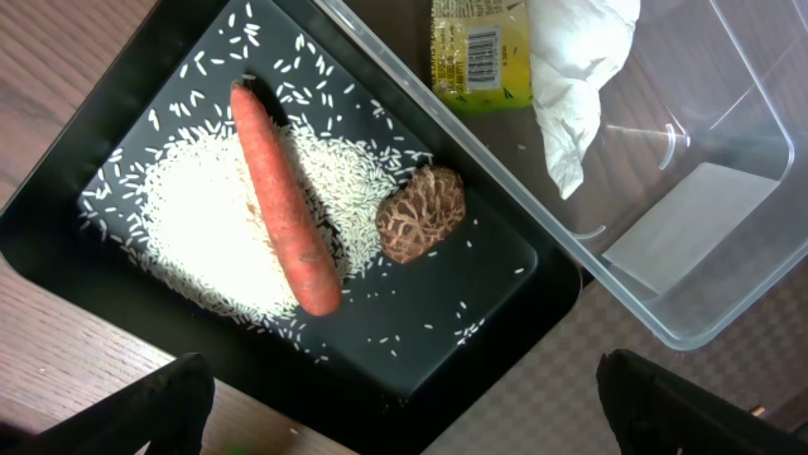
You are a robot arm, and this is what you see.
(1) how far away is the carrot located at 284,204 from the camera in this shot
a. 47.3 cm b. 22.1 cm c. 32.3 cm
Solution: b. 22.1 cm
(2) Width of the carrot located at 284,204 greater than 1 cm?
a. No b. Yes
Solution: b. Yes
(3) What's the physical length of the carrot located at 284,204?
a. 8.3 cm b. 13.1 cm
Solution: b. 13.1 cm
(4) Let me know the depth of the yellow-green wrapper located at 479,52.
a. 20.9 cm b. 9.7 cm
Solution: a. 20.9 cm
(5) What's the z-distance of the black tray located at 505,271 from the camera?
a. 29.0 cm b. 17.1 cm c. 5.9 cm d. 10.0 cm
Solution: a. 29.0 cm
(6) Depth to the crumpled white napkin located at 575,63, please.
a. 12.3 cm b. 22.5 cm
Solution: b. 22.5 cm
